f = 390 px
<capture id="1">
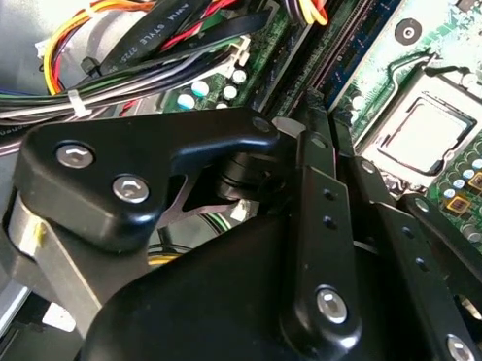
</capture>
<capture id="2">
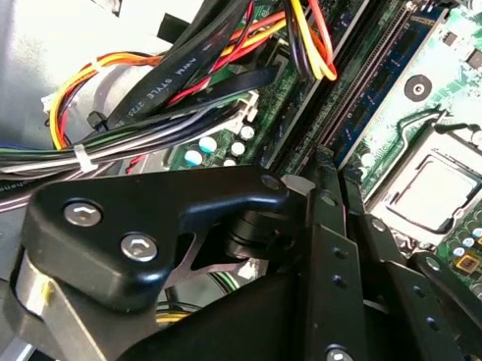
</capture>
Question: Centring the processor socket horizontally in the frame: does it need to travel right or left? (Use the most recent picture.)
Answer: left

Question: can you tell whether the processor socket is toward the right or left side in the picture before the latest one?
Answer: right

